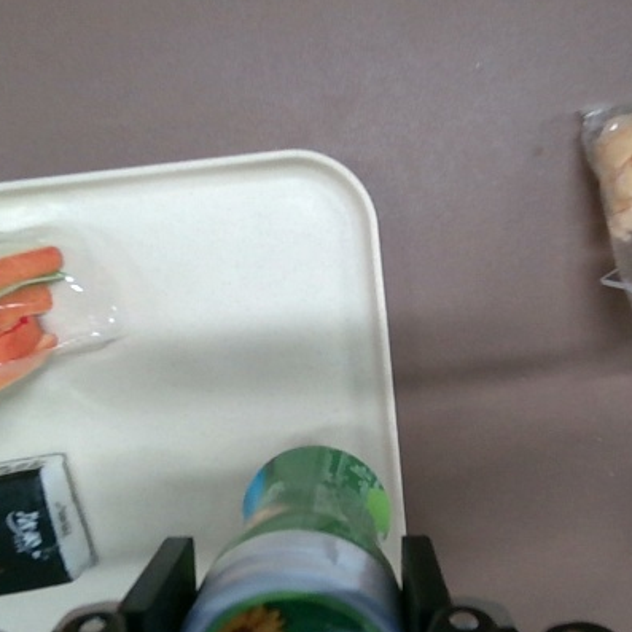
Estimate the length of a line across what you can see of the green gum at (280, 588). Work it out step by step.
Real size ≈ 4.5 cm
Endpoints: (201, 588), (397, 588)
Apparent size = 397 - 201 = 196 px
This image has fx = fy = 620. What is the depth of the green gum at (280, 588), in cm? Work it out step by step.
Distance from the camera = focal length · real size / apparent size = 620 · 4.5 / 196 = 14.2 cm
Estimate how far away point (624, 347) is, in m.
0.276
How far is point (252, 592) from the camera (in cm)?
13.2
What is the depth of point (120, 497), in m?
0.285
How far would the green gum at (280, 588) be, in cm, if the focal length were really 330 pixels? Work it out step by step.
Distance from the camera = focal length · real size / apparent size = 330 · 4.5 / 196 = 7.6 cm
